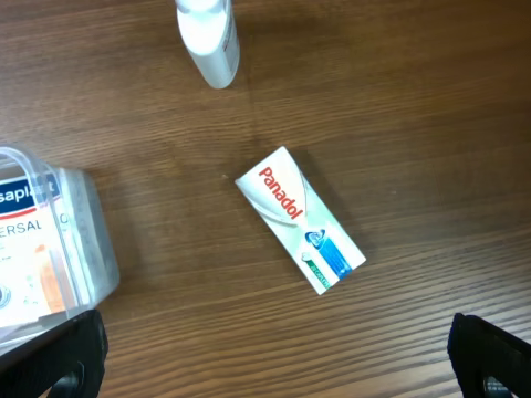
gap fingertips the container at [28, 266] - 256 mm
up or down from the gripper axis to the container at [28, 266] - down
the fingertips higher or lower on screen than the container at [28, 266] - lower
